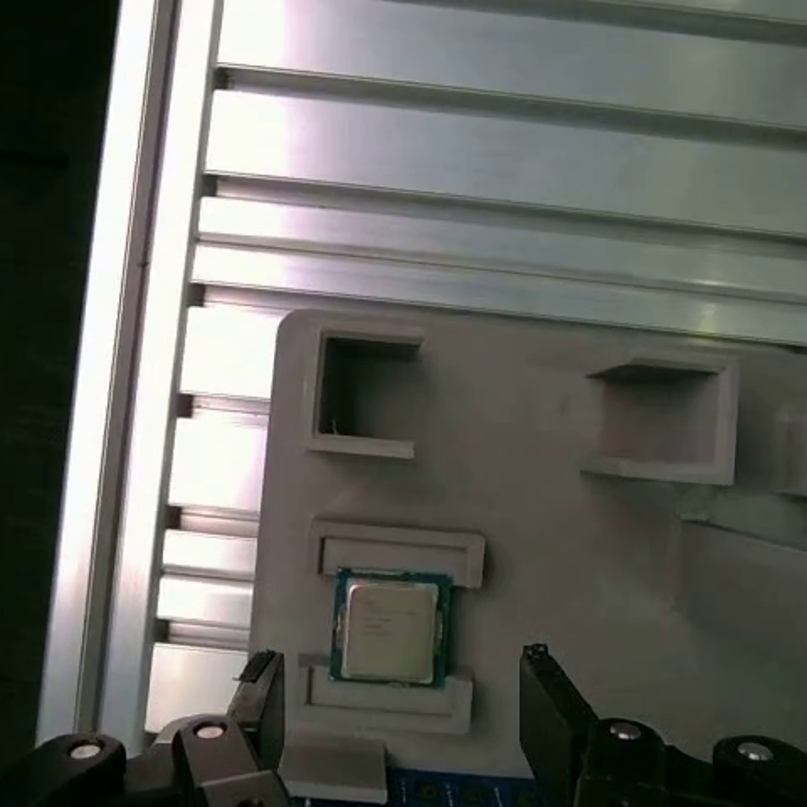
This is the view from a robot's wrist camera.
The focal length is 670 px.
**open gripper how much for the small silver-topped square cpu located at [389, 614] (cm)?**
3.5 cm

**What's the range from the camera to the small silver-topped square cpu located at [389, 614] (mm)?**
215 mm

